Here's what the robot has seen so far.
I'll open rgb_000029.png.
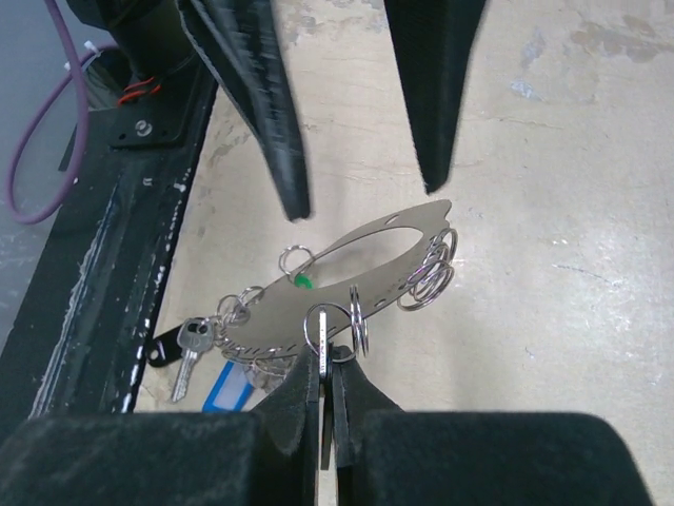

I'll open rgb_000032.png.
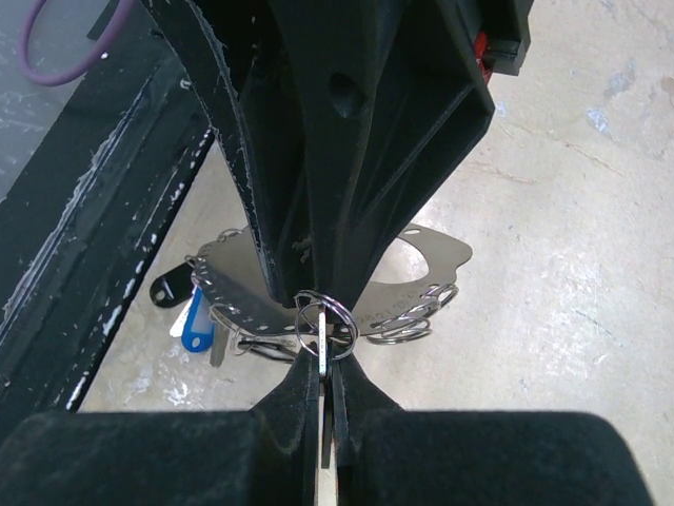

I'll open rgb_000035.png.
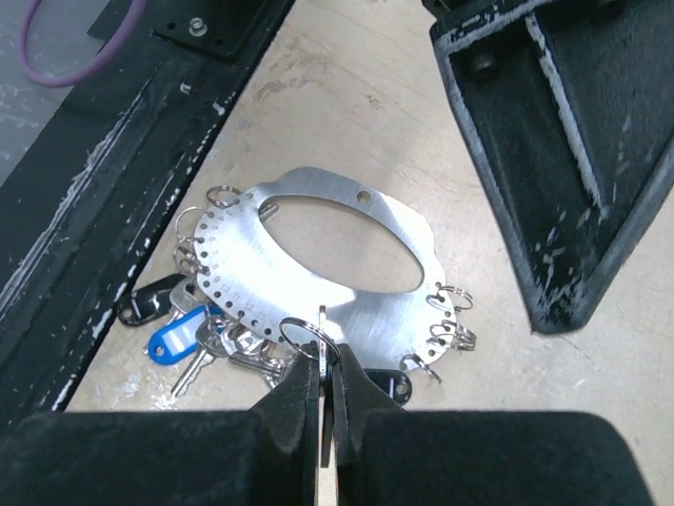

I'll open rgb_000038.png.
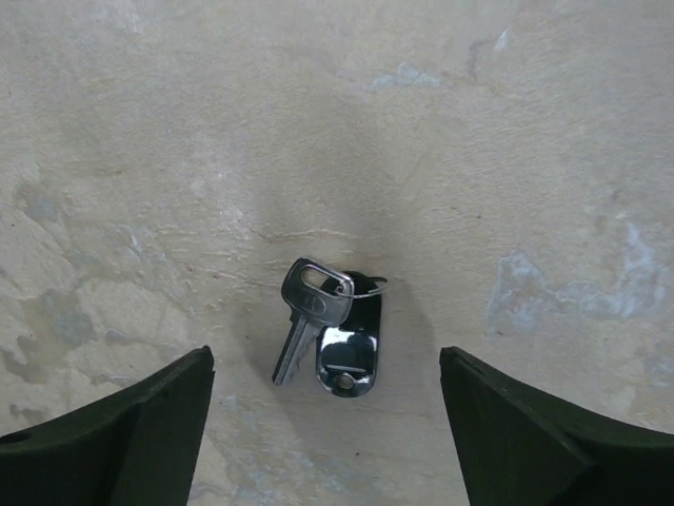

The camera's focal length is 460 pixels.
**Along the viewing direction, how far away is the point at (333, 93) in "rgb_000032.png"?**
8.9 cm

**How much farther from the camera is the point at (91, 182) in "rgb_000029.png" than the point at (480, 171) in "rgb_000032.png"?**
7.1 cm

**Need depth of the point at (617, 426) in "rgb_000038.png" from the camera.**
7.8 cm

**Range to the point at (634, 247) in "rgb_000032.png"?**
28.5 cm

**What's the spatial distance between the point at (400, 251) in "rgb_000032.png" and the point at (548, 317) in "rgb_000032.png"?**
9.6 cm

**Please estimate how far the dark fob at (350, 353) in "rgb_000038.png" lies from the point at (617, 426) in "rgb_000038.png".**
9.5 cm

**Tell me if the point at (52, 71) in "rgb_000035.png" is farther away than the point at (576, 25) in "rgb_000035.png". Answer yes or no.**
yes

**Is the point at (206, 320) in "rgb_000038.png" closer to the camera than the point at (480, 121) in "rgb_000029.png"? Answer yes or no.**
yes

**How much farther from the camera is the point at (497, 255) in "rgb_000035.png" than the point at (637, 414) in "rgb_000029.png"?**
7.2 cm

